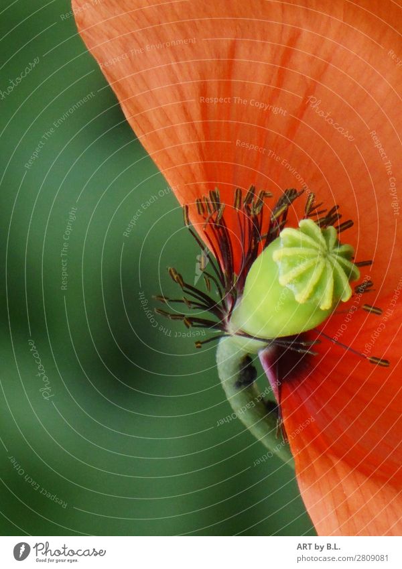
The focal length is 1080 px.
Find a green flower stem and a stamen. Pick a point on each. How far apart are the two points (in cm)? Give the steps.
Green flower stem: pixel (248, 396), depth: about 11.7 cm
Stamen: pixel (355, 351), depth: about 12.2 cm
Gap in the image plane: about 1.3 cm
Depth gap = 12.2 - 11.7 = 0.5 cm
Total distance = sqrt(gap in the image plane^2 + depth gap^2) = sqrt(1.3^2 + 0.5^2) = 1.4 cm
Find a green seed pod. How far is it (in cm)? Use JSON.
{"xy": [295, 282], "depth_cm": 11.3}
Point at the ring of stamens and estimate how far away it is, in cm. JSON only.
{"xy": [248, 254], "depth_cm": 12.0}
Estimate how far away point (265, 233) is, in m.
0.122
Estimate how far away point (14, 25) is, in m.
0.122
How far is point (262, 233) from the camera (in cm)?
12.3
